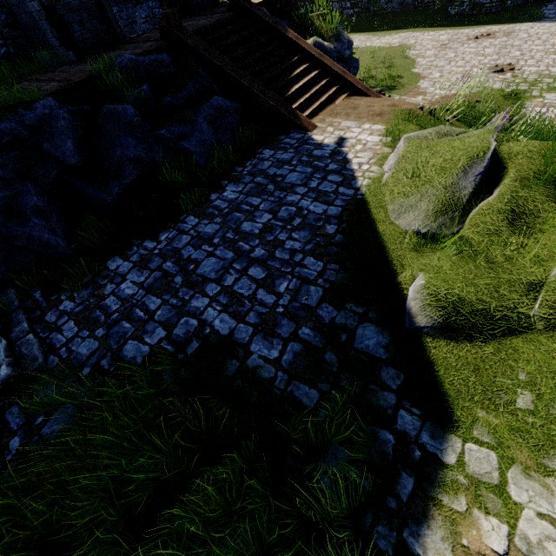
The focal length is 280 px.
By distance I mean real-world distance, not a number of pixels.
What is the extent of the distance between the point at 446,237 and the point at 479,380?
2.02 metres

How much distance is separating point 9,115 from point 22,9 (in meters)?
7.05

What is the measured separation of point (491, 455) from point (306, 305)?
2.39m

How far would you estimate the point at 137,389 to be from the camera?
3.18m

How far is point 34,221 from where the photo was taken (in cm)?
492

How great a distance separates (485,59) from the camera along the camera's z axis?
13305 mm

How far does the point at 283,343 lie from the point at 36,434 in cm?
318

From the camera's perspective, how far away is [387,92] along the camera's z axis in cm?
1262

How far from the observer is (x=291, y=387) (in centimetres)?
320

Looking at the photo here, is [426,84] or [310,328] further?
[426,84]

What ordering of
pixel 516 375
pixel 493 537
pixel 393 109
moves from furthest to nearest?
pixel 393 109, pixel 516 375, pixel 493 537

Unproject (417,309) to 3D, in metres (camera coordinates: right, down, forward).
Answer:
(1.70, 0.39, 3.39)

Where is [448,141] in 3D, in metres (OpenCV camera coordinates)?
(3.13, -2.51, 5.09)

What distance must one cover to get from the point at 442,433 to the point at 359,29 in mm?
28218

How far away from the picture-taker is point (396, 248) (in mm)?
4254

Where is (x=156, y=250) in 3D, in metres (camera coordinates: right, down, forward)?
(-2.26, -0.51, 5.18)

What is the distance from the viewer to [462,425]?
2.65 metres

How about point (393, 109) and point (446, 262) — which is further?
point (393, 109)

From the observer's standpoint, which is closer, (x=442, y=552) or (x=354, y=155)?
(x=442, y=552)

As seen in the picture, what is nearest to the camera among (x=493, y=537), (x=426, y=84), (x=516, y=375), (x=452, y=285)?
(x=493, y=537)

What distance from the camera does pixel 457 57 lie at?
14047 mm

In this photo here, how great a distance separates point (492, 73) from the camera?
12203mm

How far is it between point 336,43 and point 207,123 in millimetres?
6878
